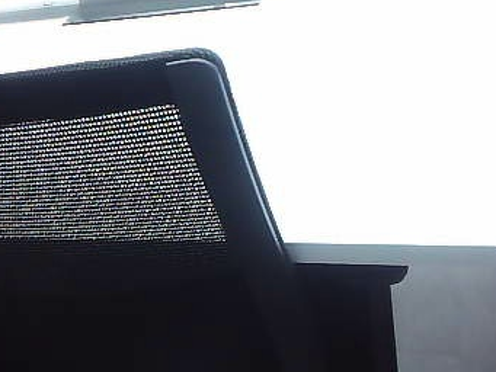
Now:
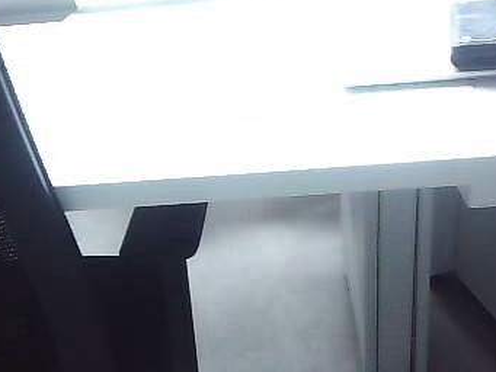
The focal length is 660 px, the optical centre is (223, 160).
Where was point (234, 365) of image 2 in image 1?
[416, 319]
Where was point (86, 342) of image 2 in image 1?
[310, 370]
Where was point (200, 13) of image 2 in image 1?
out of view
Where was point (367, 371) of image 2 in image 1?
out of view
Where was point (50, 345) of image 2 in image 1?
[277, 366]
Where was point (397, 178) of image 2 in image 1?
out of view
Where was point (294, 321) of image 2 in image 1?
[478, 279]
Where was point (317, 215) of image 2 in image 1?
out of view
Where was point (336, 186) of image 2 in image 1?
out of view
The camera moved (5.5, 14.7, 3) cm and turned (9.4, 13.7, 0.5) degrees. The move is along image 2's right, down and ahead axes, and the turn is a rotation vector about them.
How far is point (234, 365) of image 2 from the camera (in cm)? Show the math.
In image 1: (416, 319)
Lens distortion: small
Corrected for the turn = (416, 319) rotated by (-9.4, -13.7, -0.5) degrees = (260, 429)
Disparity in y = 429 − 365 = 64 px
Pixels from centre = 429 − 160 = 269 px
Depth = (focal length × move down − pixels from centre × move ahead) ÷ disparity = (660 × 14.7 − 269 × 3) ÷ 64 = (9702 − 807) ÷ 64 = 8895 ÷ 64 = 139.0 cm
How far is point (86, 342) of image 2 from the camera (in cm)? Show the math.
In image 1: (310, 370)
Lens distortion: small
Corrected for the turn = (310, 370) rotated by (-9.4, -13.7, -0.5) degrees = (154, 496)
Disparity in y = 496 − 342 = 154 px
Pixels from centre = 496 − 160 = 336 px
Depth = (focal length × move down − pixels from centre × move ahead) ÷ disparity = (660 × 14.7 − 336 × 3) ÷ 154 = (9702 − 1008) ÷ 154 = 8694 ÷ 154 = 56.5 cm
